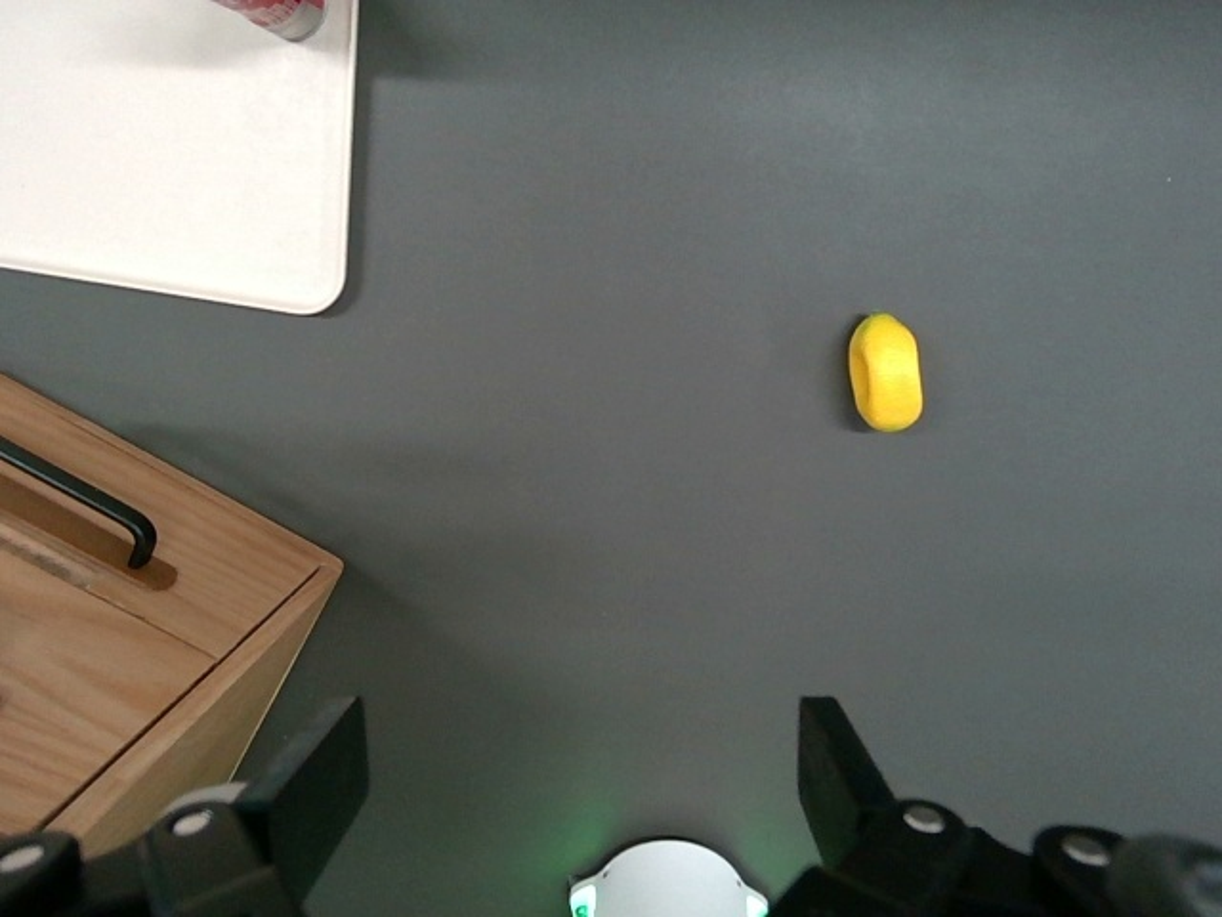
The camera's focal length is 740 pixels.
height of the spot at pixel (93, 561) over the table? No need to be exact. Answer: Its height is 144 millimeters.
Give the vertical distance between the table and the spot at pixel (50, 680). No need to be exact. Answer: It's 231 millimeters up.
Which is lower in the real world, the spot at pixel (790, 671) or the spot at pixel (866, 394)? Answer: The spot at pixel (790, 671) is lower.
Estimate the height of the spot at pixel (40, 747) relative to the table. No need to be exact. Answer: It's 265 millimeters up.
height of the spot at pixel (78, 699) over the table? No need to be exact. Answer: Its height is 234 millimeters.
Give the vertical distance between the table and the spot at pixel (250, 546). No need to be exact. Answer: Its height is 47 millimeters.
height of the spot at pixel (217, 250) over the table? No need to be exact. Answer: Its height is 0 millimeters.
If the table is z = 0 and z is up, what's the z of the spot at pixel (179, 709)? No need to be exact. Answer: Its height is 213 millimeters.
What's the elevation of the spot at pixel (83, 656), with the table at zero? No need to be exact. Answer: It's 209 millimeters up.
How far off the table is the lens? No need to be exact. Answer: It's 556 millimeters up.
